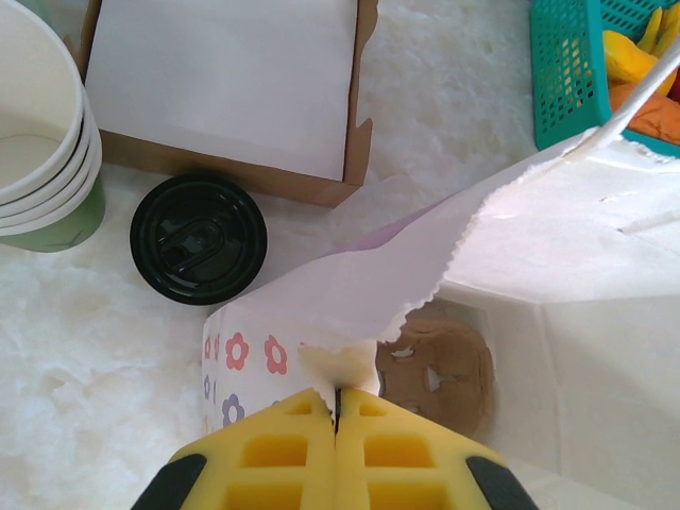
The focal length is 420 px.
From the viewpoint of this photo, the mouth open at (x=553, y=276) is 25 cm away.
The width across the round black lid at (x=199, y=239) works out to 9 cm.
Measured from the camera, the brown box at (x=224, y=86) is 33 cm away.
